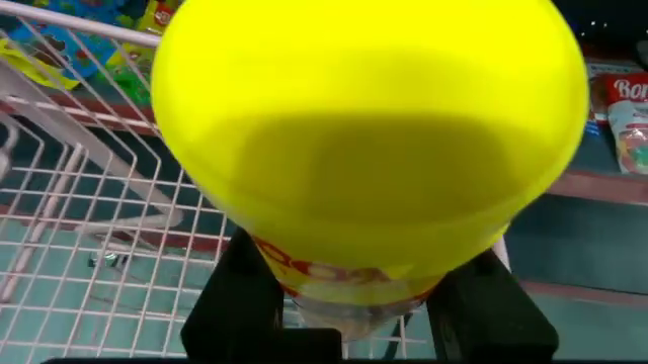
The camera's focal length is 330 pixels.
1. More than 47 inches between the camera and pixel [86, 332]? Write 1 for yes and 0 for no.
0
2. distance camera pixel [611, 317]
Round it.
About 32 inches
3. Would you say pixel [604, 246] lies more than 72 inches from where the camera is? Write 1 for yes and 0 for no.
0
